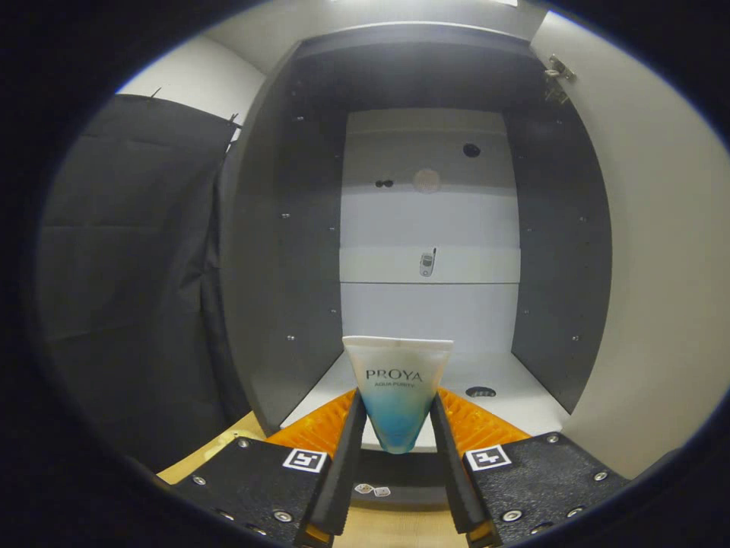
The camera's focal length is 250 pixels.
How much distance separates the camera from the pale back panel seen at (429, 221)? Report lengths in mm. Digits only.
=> 428
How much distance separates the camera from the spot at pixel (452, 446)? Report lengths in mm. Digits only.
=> 69
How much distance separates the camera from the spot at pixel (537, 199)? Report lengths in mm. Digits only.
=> 302
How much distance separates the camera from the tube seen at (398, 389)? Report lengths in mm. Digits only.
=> 110
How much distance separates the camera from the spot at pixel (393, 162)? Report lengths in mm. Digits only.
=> 444
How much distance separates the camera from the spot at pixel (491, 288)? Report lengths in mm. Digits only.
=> 403
